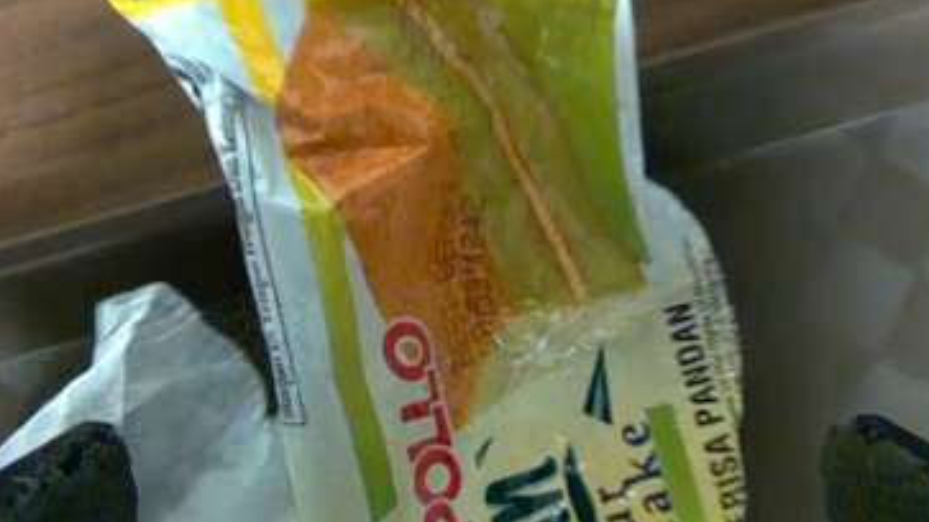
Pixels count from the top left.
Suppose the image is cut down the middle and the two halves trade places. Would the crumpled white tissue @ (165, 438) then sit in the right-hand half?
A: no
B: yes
B
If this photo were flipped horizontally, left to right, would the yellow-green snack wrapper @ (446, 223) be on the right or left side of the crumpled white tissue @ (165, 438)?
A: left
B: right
A
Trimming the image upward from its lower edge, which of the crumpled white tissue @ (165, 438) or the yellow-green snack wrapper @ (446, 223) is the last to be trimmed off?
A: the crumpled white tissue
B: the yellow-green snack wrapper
B
